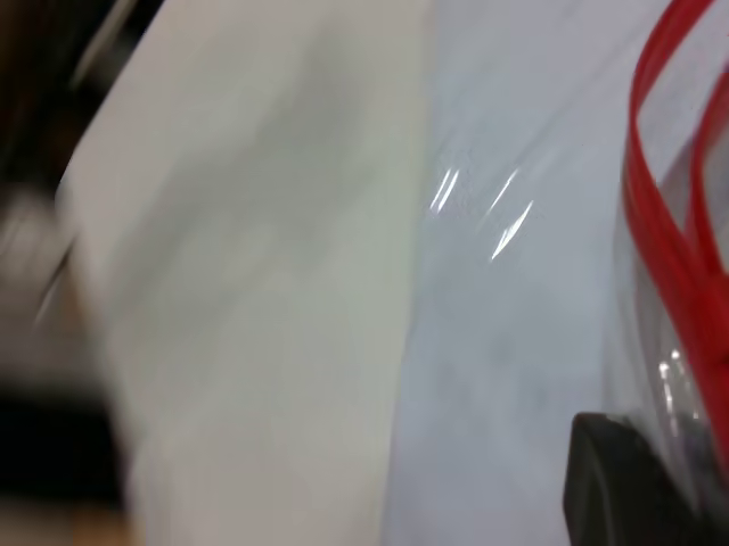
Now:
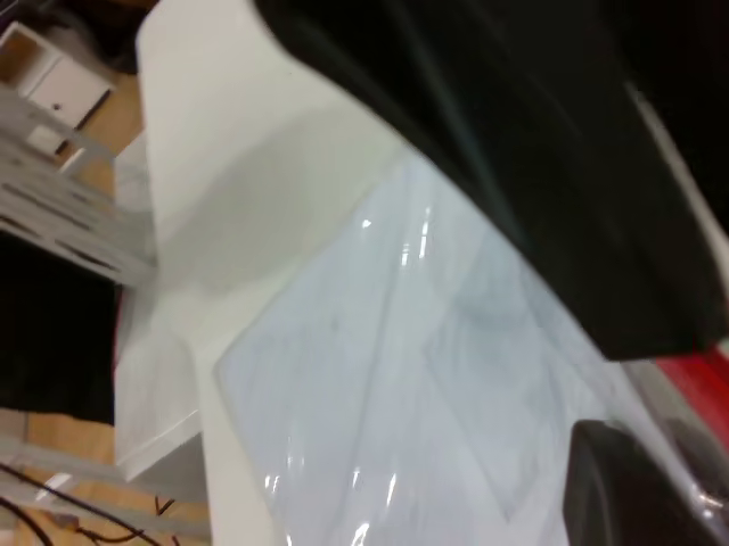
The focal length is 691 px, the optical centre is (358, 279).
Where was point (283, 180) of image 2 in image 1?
[202, 260]
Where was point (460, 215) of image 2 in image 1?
[353, 253]
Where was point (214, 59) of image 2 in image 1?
[130, 163]
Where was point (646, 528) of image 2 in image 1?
on the gripper
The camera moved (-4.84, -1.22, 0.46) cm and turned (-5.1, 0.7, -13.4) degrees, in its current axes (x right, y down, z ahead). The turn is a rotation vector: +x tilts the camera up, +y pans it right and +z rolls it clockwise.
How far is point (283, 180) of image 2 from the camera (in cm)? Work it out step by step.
Same point in image 1: (202, 260)
Lens distortion: small
Without the rotation = (202, 260) rotated by (5.1, -0.7, 13.4) degrees = (208, 161)
Parallax in x = 208 - 283 = -75 px
Pixels from centre = 208 - 358 = -150 px
Depth = (focal length * move right - pixels from centre * move ahead) / parallax = (691 * (-4.84) - (-150) * 0.46) / (-75) = (-3344.44 - (-69)) / (-75) = -3275.44 / (-75) = 43.7 cm
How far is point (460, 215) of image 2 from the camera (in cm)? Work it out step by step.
Same point in image 1: (353, 253)
Lens distortion: small
Without the rotation = (353, 253) rotated by (5.1, -0.7, 13.4) degrees = (358, 190)
Parallax in x = 358 - 460 = -102 px
Pixels from centre = 358 - 358 = 0 px
Depth = (focal length * move right - pixels from centre * move ahead) / parallax = (691 * (-4.84) - 0 * 0.46) / (-102) = (-3344.44 - 0) / (-102) = -3344.44 / (-102) = 32.8 cm
